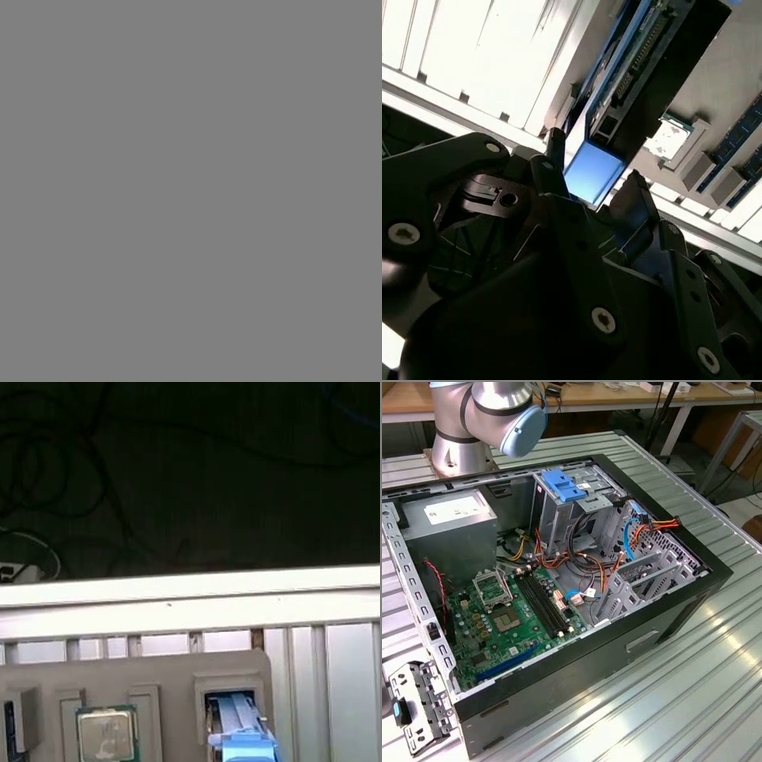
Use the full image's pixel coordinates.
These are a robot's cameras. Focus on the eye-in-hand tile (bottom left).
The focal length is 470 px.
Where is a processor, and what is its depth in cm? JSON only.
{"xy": [107, 738], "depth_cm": 28.4}
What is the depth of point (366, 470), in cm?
115.4
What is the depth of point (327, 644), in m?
0.31
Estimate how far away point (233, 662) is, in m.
0.30
